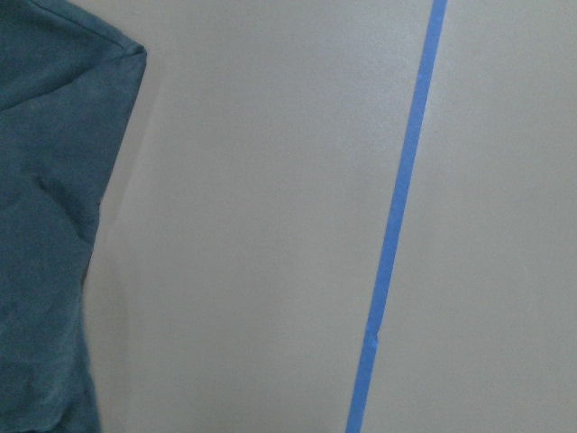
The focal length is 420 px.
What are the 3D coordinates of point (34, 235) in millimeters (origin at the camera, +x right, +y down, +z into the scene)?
(-172, 14, 280)

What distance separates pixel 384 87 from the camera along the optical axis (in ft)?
0.988

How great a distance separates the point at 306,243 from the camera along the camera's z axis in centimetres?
29.0

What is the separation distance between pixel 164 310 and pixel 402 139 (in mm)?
205

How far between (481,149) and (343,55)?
0.394ft

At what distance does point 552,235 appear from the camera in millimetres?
291

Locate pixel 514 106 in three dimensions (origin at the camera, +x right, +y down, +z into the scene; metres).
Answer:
(0.162, -0.078, 0.300)

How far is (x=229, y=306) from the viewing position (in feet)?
0.937

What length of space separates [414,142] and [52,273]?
0.264 meters

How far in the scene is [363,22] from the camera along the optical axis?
0.306 metres

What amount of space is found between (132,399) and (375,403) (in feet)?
0.534

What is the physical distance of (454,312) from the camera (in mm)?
285

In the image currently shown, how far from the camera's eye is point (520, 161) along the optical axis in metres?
0.296

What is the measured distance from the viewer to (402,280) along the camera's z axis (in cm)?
28.8

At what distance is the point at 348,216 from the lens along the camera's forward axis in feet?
0.958

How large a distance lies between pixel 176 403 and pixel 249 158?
174 mm

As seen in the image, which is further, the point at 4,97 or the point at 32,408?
the point at 4,97

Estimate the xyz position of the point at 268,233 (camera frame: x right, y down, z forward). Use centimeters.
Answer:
(-1.5, 1.3, 29.1)

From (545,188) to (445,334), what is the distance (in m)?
0.125
